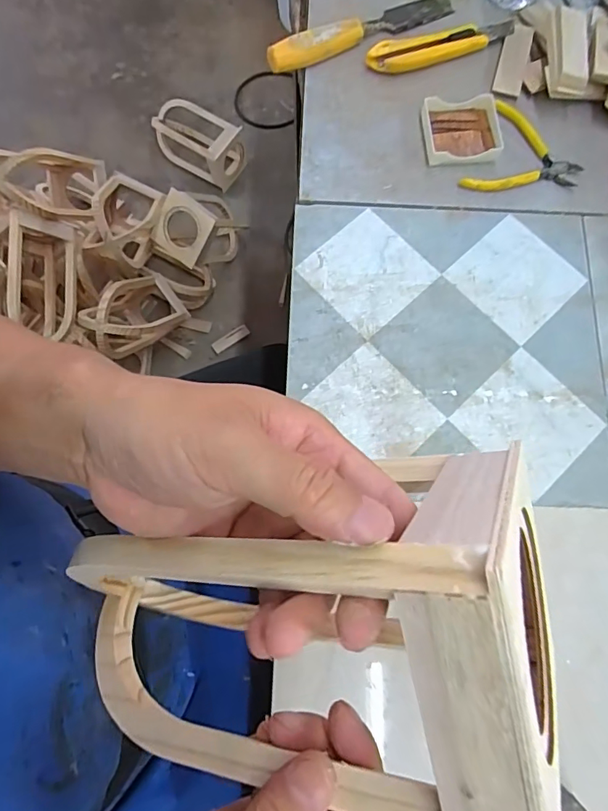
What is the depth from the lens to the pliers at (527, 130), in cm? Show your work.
Edge pixels: (457, 183), (576, 183)
Actual size parallel to the image plane ≈ 12.6 cm
Apparent size = 576 - 457 = 119 px
Focal length ≈ 470 px
Distance = focal length · actual size / apparent size = 470 · 12.6 / 119 = 49.8 cm
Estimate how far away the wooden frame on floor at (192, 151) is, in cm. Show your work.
Edge pixels: (152, 117), (243, 167)
Actual size parallel to the image plane ≈ 29.1 cm
Apparent size = √((243 - 152)² + (167 - 117)²) = 104 px
Distance = focal length · actual size / apparent size = 470 · 29.1 / 104 = 131.5 cm
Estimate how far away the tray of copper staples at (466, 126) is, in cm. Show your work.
Edge pixels: (421, 130), (500, 130)
Actual size parallel to the image plane ≈ 8.5 cm
Apparent size = 500 - 421 = 79 px
Distance = focal length · actual size / apparent size = 470 · 8.5 / 79 = 50.6 cm
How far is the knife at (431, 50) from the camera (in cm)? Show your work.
Edge pixels: (365, 59), (513, 31)
Actual size parallel to the image plane ≈ 16.9 cm
Apparent size = √((513 - 365)² + (59 - 31)²) = 151 px
Distance = focal length · actual size / apparent size = 470 · 16.9 / 151 = 52.6 cm
